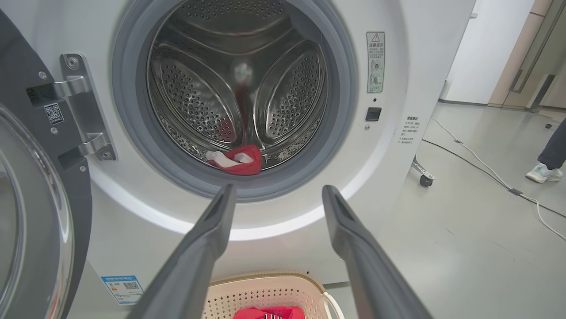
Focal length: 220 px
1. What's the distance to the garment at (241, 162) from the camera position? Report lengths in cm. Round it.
41 cm
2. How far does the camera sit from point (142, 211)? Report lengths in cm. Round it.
33 cm
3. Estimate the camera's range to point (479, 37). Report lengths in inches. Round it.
92 in
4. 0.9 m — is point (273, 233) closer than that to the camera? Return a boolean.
true
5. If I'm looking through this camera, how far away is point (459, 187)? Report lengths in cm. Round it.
106 cm
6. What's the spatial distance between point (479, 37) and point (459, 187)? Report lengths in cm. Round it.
247 cm
